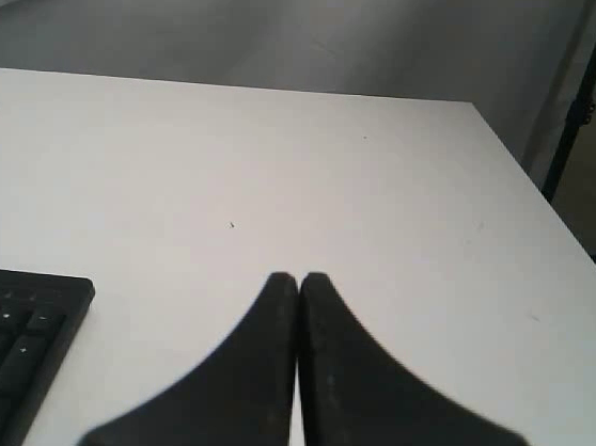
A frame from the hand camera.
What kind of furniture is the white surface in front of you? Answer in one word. Table
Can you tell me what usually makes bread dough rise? Gas produced by yeast
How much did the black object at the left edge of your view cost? I can't tell its price.
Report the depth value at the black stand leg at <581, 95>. It's 79.8 cm away.
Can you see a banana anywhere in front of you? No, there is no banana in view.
